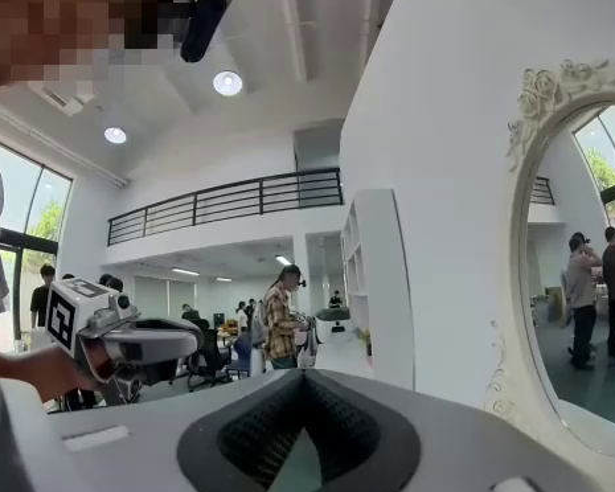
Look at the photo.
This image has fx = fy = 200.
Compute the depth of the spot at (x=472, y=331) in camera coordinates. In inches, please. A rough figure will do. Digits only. 19
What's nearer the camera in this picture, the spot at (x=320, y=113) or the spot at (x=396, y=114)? spot at (x=396, y=114)
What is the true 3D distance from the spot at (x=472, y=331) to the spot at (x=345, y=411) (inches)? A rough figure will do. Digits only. 26
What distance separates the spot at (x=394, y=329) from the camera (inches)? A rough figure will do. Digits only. 40
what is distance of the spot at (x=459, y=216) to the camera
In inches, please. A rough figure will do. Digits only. 22
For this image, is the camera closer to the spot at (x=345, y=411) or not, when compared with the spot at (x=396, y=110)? yep
